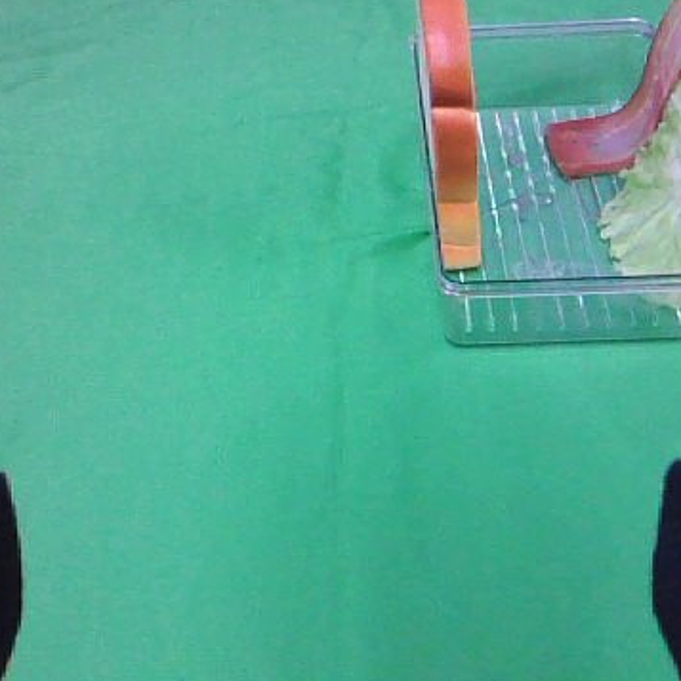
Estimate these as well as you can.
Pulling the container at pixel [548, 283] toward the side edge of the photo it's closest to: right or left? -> Right
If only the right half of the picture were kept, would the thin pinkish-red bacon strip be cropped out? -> No
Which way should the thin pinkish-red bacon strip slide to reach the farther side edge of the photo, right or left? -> Left
